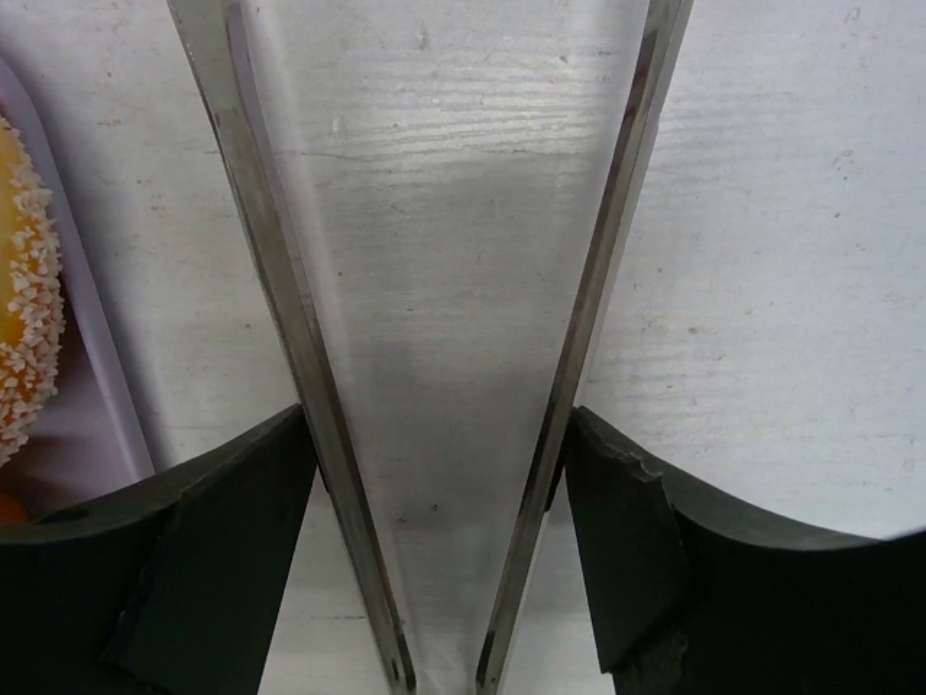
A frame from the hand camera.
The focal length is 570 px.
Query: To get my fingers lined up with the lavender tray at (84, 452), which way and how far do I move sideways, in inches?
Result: Left by 3.9 in.
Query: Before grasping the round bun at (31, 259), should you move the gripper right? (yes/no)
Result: No.
